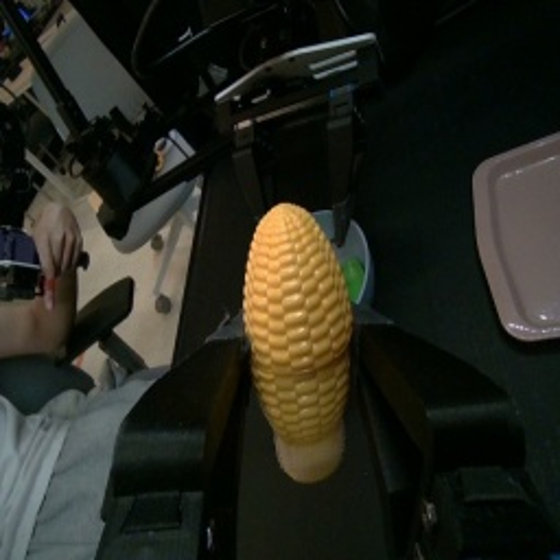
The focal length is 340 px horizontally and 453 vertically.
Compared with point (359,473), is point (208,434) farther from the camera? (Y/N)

N.

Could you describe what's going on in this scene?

A black gripper is holding a yellow toy ear of corn above a dark table, with a pinkish tray off to the right and a bluish bowl beyond the corn. Another robot gripper reaches in from the far side. On the left, a person is seated with a hand near a dark device, and there is a light chair on the pale floor.

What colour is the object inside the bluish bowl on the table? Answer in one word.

Green

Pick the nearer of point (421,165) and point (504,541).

Point (504,541).

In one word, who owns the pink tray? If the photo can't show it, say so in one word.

Unknown

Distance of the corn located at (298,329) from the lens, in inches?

4.2 inches.

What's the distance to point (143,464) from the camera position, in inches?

2.8 inches.

